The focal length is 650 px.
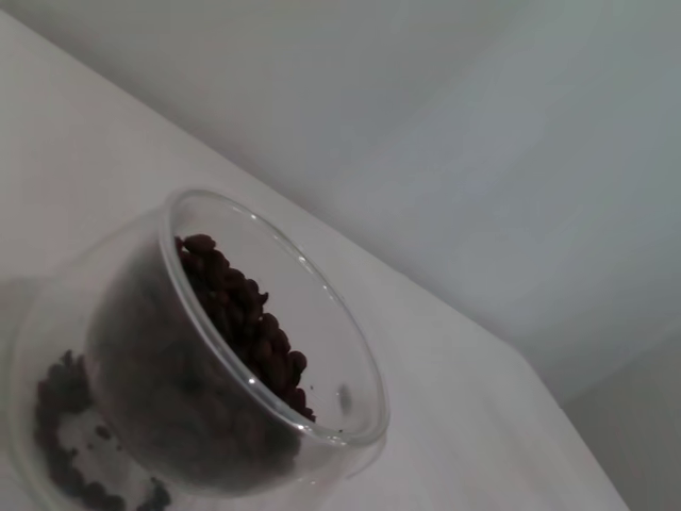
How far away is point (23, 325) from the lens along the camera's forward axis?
0.685 feet

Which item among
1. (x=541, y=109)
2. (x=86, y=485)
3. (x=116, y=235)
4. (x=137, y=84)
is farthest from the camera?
(x=541, y=109)

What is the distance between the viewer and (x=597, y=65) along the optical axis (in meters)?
0.56

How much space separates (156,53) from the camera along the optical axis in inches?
15.98

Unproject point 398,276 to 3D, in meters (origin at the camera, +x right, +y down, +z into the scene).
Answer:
(0.065, 0.018, 0.646)

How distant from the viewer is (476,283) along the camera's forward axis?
76.1 centimetres

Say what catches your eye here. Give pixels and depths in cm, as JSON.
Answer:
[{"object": "beans", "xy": [239, 320], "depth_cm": 20.3}]

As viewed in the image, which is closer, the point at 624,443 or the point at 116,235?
the point at 116,235

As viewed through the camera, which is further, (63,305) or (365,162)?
(365,162)

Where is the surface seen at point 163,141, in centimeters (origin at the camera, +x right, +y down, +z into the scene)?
(-10.4, -7.2, 39.8)

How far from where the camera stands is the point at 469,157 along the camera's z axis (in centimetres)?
59.1

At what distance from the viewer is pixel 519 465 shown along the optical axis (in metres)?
0.55

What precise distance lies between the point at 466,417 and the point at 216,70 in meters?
0.32

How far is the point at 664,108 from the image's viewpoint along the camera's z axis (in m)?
0.64

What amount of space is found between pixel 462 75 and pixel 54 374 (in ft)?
1.33

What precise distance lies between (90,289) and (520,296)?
2.191ft

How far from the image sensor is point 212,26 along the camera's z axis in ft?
1.33

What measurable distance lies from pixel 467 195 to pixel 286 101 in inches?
9.34
